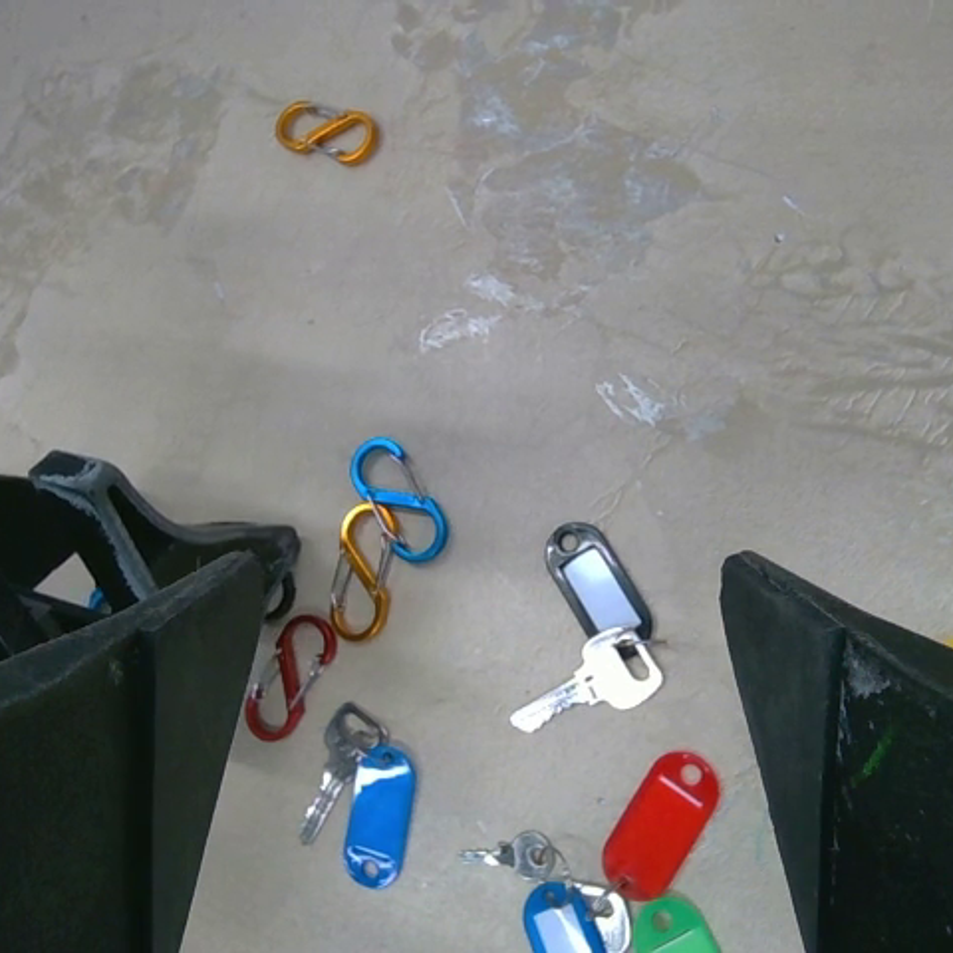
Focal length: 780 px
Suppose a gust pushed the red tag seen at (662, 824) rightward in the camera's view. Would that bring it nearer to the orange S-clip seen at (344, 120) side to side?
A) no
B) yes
A
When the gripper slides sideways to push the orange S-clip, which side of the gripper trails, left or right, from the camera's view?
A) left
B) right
B
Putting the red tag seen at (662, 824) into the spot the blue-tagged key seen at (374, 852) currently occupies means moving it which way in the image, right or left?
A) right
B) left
B
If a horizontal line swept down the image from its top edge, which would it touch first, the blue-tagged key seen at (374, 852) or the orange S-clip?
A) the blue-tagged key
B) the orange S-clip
B
